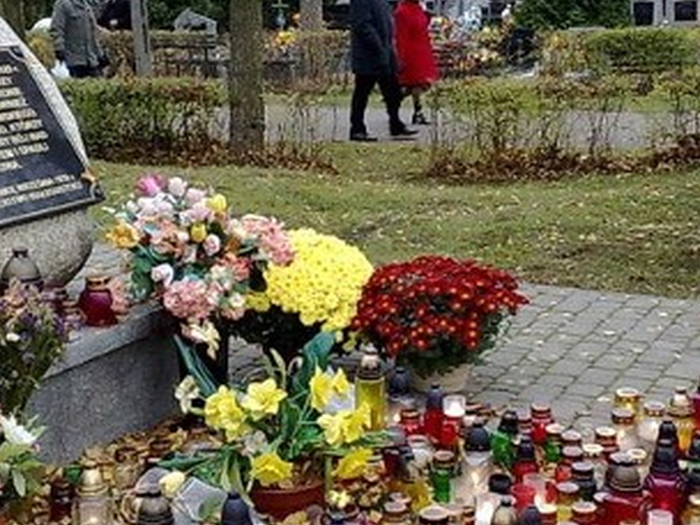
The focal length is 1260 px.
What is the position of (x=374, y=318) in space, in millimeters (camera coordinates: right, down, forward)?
(100, 232, 5188)

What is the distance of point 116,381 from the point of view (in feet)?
16.1

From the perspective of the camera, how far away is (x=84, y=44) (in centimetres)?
1590

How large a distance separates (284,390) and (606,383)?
1.92m

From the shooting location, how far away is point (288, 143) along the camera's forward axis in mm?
12556

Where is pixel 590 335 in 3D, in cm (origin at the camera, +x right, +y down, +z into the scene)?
(124, 37, 647)

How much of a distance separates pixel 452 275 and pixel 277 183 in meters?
5.17

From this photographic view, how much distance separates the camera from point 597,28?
24.2m

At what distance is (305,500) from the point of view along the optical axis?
4.27 meters

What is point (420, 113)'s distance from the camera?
1477 centimetres

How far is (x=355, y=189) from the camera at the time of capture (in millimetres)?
10281

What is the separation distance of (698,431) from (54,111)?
2972 mm

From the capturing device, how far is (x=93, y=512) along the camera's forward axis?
3.89 metres

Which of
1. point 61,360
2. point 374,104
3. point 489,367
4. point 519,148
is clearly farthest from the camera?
point 374,104

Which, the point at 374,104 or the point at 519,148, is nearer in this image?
the point at 519,148

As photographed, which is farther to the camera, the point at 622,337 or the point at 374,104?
the point at 374,104

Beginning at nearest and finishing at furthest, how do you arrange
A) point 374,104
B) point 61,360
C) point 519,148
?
point 61,360, point 519,148, point 374,104

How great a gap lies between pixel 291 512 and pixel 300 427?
11.5 inches

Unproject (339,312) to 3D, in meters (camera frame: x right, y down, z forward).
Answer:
(-0.04, 0.20, 5.16)

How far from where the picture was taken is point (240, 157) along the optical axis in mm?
12239

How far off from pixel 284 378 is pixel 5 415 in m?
1.06

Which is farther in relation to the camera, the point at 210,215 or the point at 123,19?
the point at 123,19

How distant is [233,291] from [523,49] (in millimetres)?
20819
